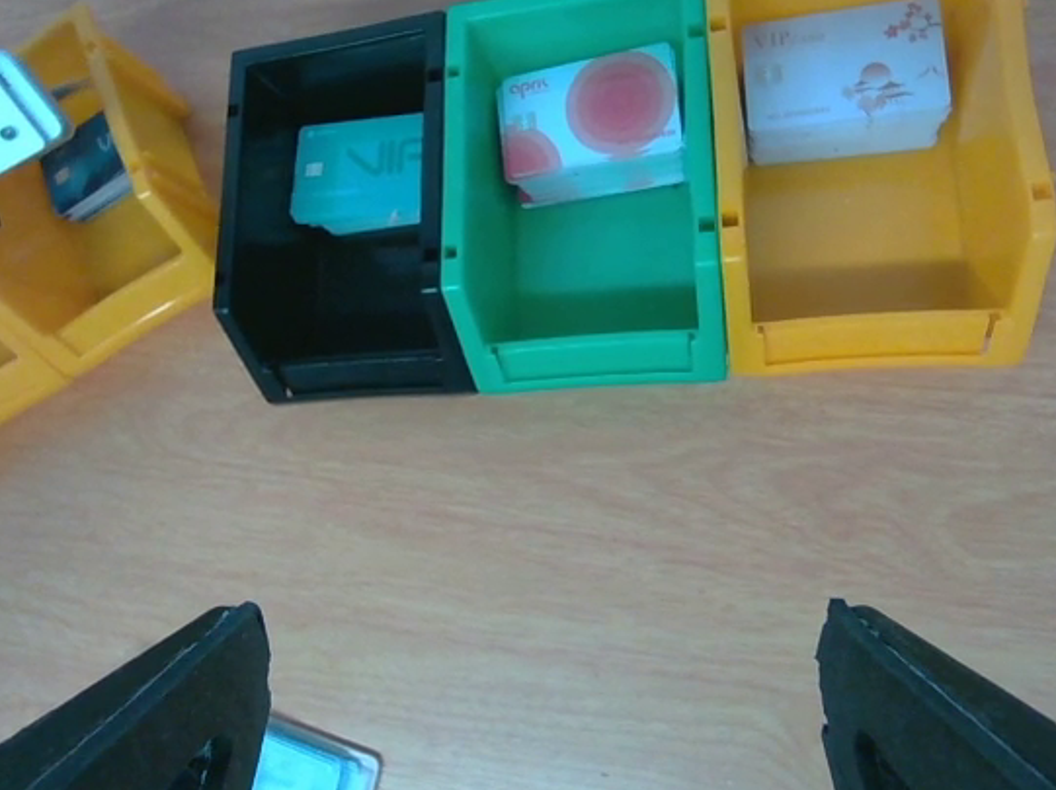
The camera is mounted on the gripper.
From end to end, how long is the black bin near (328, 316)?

18.0 cm

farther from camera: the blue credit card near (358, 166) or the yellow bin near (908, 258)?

the blue credit card

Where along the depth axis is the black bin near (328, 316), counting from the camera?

44.2 cm

